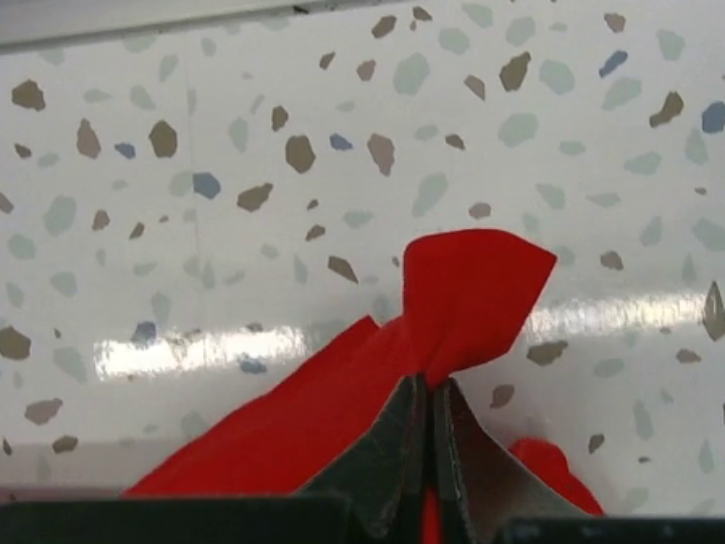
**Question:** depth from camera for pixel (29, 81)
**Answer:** About 35.2 cm.

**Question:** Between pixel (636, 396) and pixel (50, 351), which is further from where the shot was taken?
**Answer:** Pixel (50, 351).

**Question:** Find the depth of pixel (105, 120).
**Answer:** About 34.2 cm.

